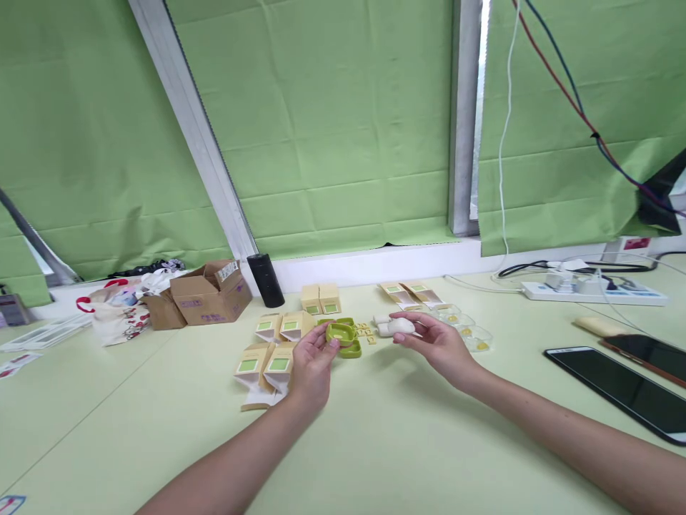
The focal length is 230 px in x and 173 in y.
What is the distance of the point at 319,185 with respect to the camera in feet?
2.41

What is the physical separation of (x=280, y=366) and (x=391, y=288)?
393 millimetres

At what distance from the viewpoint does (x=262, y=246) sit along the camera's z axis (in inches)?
32.76

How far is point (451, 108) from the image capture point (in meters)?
0.67

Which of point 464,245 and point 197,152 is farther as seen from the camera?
point 464,245

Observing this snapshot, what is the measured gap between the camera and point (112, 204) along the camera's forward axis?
2.257 ft

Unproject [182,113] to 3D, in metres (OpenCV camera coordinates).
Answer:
(-0.444, -0.530, 0.575)

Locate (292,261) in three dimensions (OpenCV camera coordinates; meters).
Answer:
(-0.179, 0.018, 0.784)

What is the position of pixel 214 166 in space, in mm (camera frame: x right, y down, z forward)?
(-396, -369, 651)

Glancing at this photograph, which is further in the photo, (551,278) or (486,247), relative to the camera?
(486,247)

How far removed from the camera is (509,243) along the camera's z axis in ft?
2.62

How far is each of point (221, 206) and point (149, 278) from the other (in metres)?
0.37

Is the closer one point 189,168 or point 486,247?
point 189,168

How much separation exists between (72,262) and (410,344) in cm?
131.9

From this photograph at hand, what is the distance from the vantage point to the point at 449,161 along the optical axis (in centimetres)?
74.6

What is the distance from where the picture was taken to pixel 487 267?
0.83 metres

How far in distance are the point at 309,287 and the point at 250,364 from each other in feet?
1.06

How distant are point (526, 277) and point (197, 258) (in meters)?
1.13

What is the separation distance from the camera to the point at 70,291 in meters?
0.79

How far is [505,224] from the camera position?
76.7 centimetres

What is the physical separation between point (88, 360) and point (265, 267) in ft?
1.78
